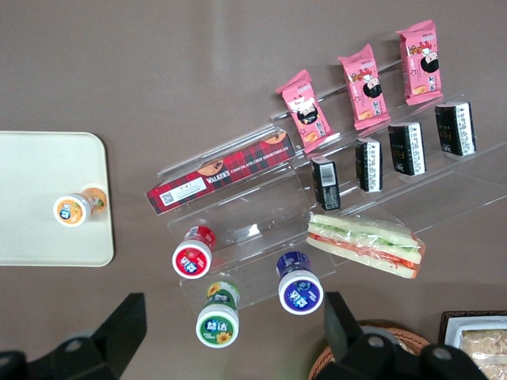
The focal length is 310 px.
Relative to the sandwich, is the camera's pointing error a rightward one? no
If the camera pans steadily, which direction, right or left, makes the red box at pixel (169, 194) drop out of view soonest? right
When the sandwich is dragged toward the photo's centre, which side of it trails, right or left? right
